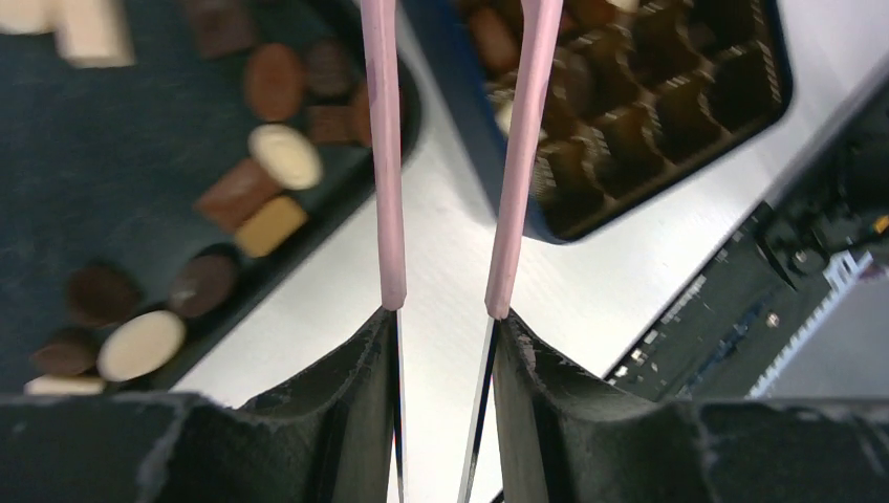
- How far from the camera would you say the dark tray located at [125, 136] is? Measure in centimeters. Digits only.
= 21.9
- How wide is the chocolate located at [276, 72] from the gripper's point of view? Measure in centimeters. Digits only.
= 2.8
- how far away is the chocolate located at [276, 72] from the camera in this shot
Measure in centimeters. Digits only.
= 21.9
